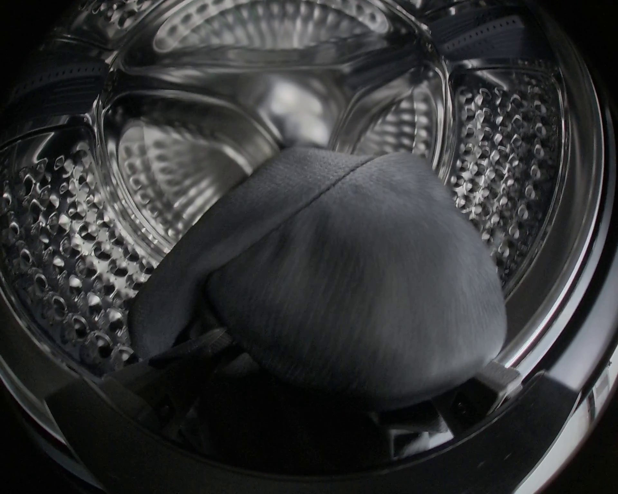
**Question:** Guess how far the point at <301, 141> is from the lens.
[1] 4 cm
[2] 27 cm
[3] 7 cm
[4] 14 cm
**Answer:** 4

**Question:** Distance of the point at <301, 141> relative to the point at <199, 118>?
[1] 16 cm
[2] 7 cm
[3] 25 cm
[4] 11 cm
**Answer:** 4

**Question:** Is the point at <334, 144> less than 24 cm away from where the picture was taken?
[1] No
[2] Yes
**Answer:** 2

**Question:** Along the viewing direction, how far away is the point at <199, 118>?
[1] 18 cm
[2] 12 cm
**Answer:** 2

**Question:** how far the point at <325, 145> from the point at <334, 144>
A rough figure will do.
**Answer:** 1 cm

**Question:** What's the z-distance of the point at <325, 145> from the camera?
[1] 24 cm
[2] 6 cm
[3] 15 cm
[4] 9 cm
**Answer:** 3

